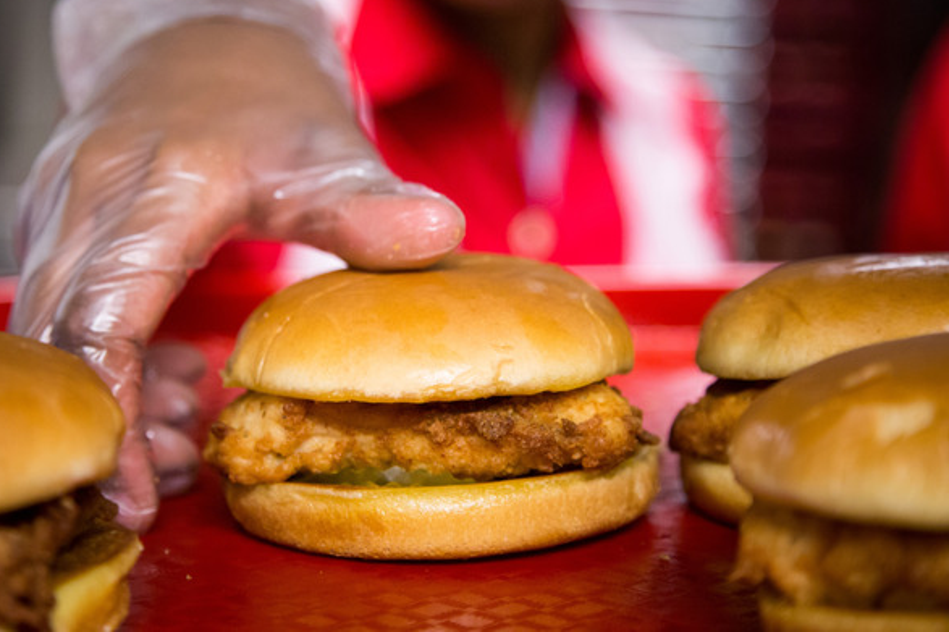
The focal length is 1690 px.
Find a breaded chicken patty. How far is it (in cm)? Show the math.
Position in the image: (425, 437)
Endpoints: (206, 446), (649, 433)
Apparent span = sqrt((649 - 206)^2 + (446 - 433)^2) = 443 px
True span ≈ 11.4 cm
Distance = focal length * true span / apparent span = 1690 * 11.4 / 443 = 43.5 cm
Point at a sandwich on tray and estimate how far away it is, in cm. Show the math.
Position in the image: (432, 412)
Endpoints: (212, 425), (636, 409)
Apparent span = sqrt((636 - 212)^2 + (425 - 409)^2) = 424 px
True span ≈ 10.8 cm
Distance = focal length * true span / apparent span = 1690 * 10.8 / 424 = 43.0 cm
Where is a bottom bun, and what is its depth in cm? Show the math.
Position in the image: (448, 514)
Endpoints: (241, 524), (655, 495)
Apparent span = sqrt((655 - 241)^2 + (524 - 495)^2) = 415 px
True span ≈ 10.4 cm
Distance = focal length * true span / apparent span = 1690 * 10.4 / 415 = 42.4 cm
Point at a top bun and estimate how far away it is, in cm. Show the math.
Position in the image: (430, 335)
Endpoints: (233, 348), (624, 322)
Apparent span = sqrt((624 - 233)^2 + (348 - 322)^2) = 392 px
True span ≈ 10.0 cm
Distance = focal length * true span / apparent span = 1690 * 10.0 / 392 = 43.1 cm
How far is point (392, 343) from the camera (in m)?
0.422
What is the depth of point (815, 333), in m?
0.427
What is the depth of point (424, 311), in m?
0.429
